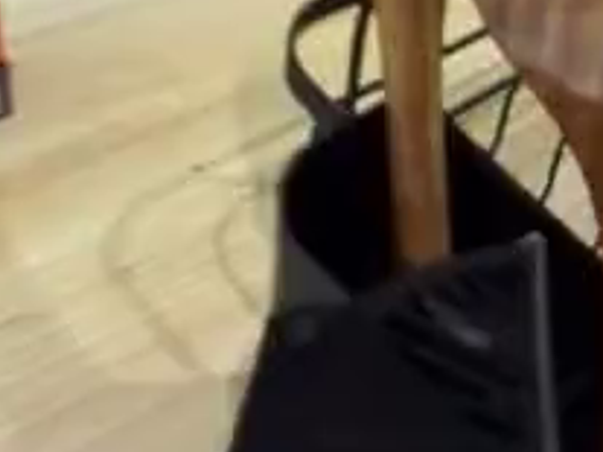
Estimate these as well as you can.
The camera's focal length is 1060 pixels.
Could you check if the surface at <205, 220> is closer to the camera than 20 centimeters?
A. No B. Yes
A. No
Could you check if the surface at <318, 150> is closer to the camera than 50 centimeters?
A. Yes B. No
A. Yes
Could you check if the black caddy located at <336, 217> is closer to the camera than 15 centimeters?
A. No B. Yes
A. No
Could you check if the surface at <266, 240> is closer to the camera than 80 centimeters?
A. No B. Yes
B. Yes
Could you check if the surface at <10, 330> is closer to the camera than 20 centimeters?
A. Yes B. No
B. No
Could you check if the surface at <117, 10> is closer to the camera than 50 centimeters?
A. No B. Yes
B. Yes
